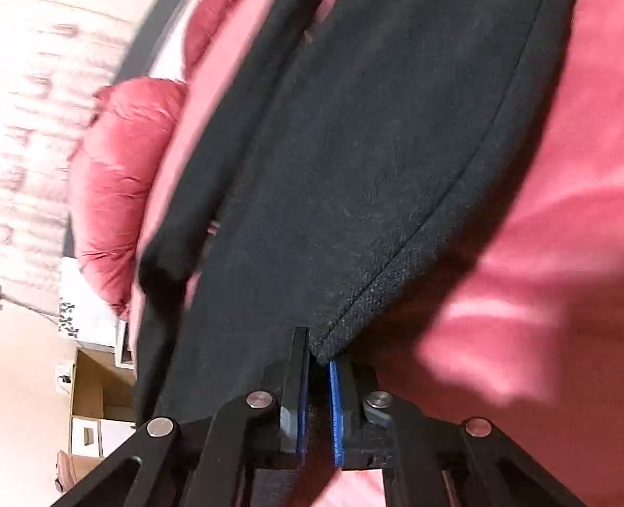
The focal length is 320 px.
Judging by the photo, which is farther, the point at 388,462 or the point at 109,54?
the point at 109,54

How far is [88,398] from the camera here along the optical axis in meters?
1.589

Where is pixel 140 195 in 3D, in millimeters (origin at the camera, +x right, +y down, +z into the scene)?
(-639, -210, 1058)

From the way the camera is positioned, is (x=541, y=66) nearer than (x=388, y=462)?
No

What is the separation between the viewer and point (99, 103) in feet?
4.331

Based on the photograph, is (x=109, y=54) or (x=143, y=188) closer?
(x=143, y=188)

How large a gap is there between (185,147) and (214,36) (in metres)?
0.703

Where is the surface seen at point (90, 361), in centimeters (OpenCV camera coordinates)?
(-160.9, 78.5, 183.1)

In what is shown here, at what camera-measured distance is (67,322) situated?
5.383ft

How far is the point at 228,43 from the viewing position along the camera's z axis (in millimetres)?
649

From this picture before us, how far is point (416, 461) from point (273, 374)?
5.2 cm

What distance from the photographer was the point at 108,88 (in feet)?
4.431

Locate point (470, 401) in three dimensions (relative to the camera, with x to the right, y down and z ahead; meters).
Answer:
(0.058, 0.055, 0.099)

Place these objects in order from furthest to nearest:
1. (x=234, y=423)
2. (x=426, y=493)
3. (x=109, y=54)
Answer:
(x=109, y=54), (x=234, y=423), (x=426, y=493)

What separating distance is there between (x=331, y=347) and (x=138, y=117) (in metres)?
1.224

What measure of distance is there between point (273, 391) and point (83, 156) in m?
1.571

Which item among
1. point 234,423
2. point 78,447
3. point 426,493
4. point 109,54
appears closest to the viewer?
point 426,493

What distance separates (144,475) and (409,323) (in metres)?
0.115

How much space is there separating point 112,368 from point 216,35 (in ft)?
7.299

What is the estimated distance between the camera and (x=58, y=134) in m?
1.374

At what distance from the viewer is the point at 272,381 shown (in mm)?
91

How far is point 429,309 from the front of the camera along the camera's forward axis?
0.126m

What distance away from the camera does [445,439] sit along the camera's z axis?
0.064m
